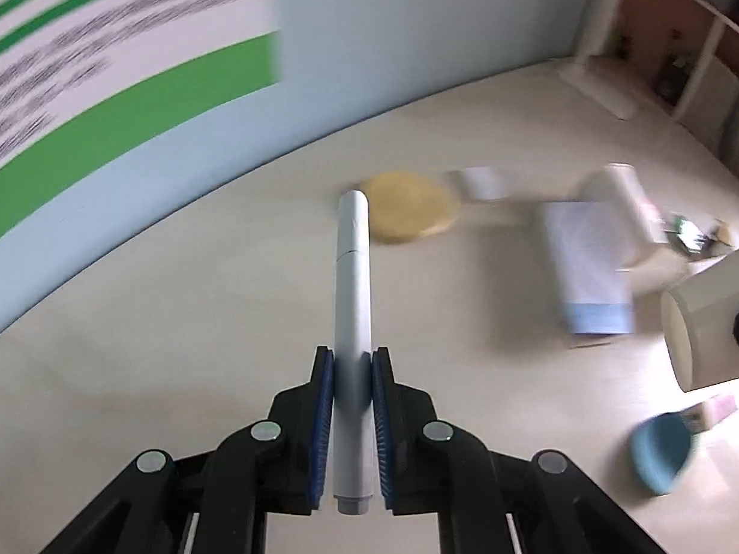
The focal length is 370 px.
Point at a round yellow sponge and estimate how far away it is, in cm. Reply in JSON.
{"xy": [411, 206], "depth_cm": 31.9}
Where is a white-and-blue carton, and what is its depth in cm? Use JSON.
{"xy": [585, 267], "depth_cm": 25.7}
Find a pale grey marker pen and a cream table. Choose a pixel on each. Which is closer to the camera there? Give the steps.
Pale grey marker pen: at (353, 285), depth ≈ 13.3 cm
Cream table: at (140, 380), depth ≈ 24.2 cm
Compare the depths: 13.3 < 24.2
Answer: pale grey marker pen
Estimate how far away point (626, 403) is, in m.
0.233
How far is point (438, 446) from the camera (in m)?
0.073
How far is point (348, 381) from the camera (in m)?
0.114
